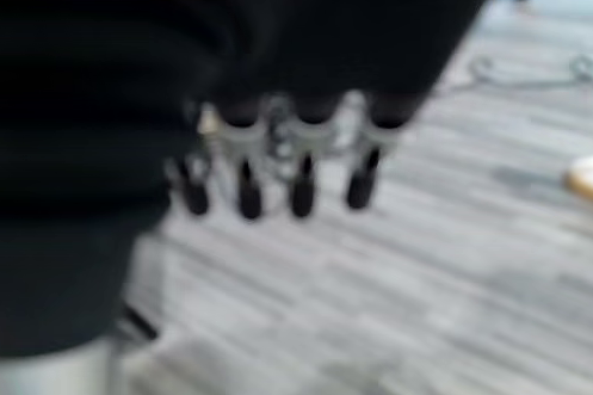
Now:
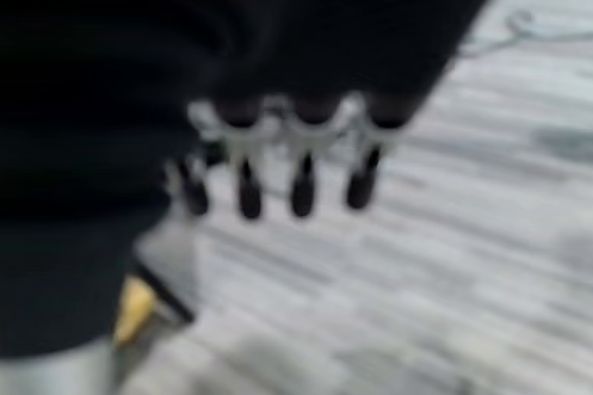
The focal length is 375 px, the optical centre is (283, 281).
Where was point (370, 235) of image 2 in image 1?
[335, 260]
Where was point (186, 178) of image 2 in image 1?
on the gripper
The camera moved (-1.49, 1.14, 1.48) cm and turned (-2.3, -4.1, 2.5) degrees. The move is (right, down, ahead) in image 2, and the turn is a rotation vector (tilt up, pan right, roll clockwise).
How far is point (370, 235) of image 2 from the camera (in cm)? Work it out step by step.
In image 1: (335, 260)
Lens distortion: small
Without the rotation = (335, 260) rotated by (2.3, 4.1, -2.5) degrees = (362, 242)
Parallax in x = 362 - 370 = -8 px, too small to triangulate
Depth: about 75.4 cm
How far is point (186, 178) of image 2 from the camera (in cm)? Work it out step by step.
In image 1: it moves with the camera, so can't triangulate
Depth: about 18.9 cm
